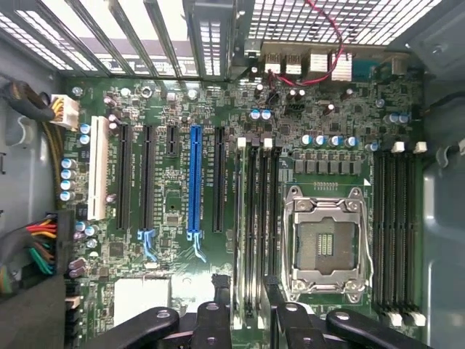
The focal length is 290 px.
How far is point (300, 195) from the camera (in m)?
0.256
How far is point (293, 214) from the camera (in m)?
0.252
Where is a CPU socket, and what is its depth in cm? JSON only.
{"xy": [327, 259], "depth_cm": 25.4}
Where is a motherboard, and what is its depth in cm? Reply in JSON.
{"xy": [244, 179], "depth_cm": 25.3}
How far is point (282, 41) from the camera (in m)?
0.224
